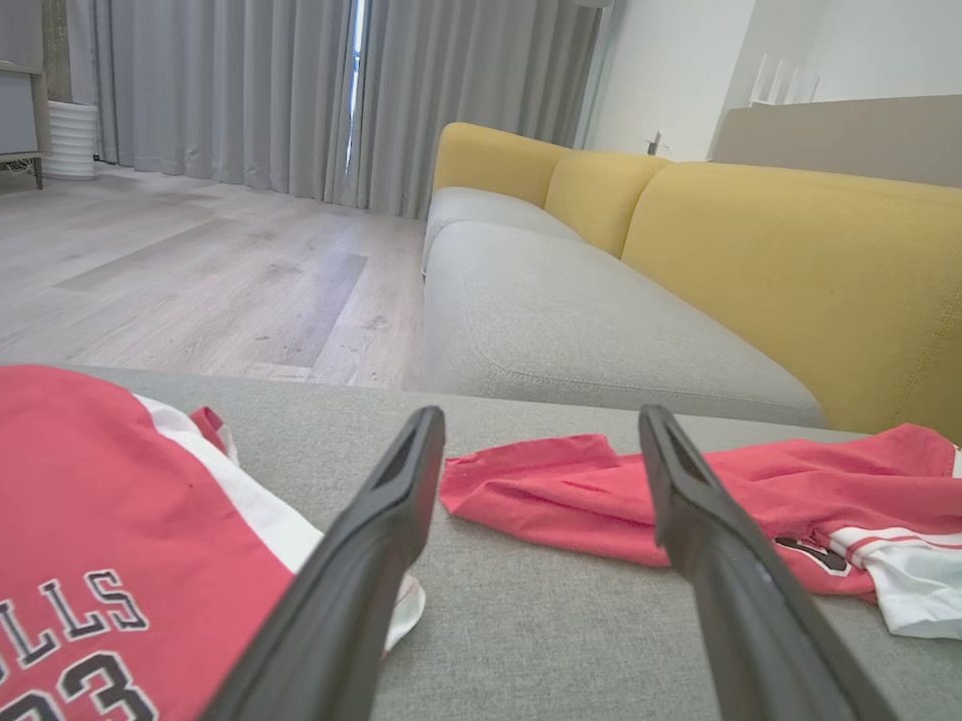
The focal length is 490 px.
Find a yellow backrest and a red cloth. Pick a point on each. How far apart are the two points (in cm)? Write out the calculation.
Yellow backrest: at (910, 288), depth ~ 68.1 cm
Red cloth: at (558, 492), depth ~ 25.5 cm
Offset across the image ~ 55.0 cm
Depth offset = 68.1 - 25.5 = 42.6 cm
Total distance = sqrt(offset across the image**2 + depth offset**2) = sqrt(55.0**2 + 42.6**2) = 69.6 cm
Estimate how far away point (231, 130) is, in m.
2.967
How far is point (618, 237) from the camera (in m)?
1.684
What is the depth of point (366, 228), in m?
2.717
